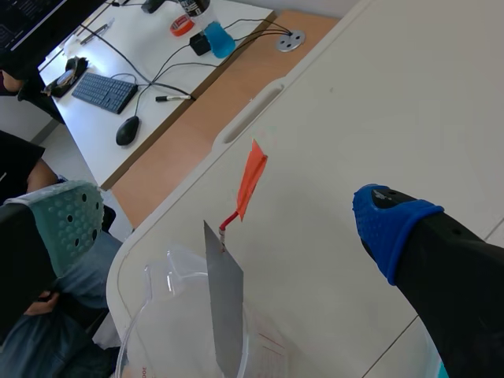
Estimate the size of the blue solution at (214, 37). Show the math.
True size: about 8.9 cm
Edges: (206, 28), (230, 53)
Size in pixels = sqrt((230 - 206)^2 + (53 - 28)^2) = 35 px
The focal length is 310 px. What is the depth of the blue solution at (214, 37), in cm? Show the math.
Distance = focal length * true size / size in pixels = 310 * 8.9 / 35 = 78.8 cm
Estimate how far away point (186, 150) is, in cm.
75.2
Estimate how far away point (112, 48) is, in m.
1.256
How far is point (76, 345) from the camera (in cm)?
100.9
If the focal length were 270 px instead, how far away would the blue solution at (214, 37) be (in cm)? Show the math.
Distance = focal length * true size / size in pixels = 270 * 8.9 / 35 = 68.7 cm
